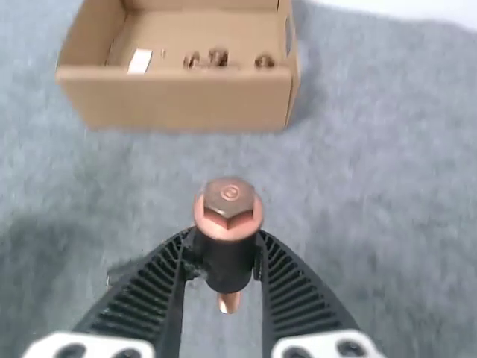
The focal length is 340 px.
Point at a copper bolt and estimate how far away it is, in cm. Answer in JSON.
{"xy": [227, 203], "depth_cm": 9.5}
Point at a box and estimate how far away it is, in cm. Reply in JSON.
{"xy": [179, 101], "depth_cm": 28.7}
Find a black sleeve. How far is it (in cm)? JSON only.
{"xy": [225, 261], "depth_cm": 10.9}
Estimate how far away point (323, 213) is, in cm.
27.3
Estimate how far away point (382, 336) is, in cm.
22.8
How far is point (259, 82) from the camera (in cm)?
26.1
